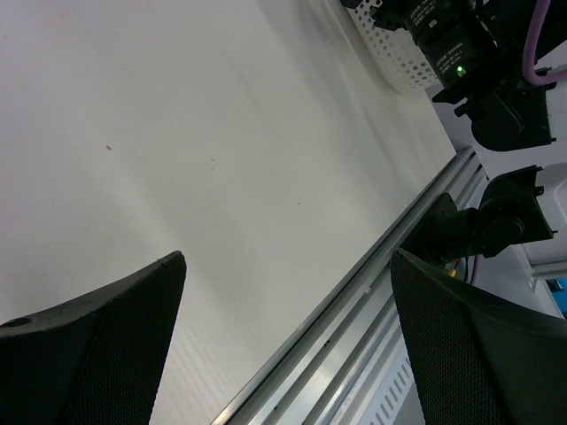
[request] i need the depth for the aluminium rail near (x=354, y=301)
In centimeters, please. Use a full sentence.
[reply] Along the camera's viewing axis, the aluminium rail near (x=354, y=301) is 36.9 centimetres out.
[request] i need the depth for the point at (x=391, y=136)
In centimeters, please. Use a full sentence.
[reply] Along the camera's viewing axis, the point at (x=391, y=136) is 50.8 centimetres out.
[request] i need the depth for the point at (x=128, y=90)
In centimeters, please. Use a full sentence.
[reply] Along the camera's viewing axis, the point at (x=128, y=90) is 27.2 centimetres out.
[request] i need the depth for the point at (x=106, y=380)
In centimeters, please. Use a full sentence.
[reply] Along the camera's viewing axis, the point at (x=106, y=380) is 8.5 centimetres out.
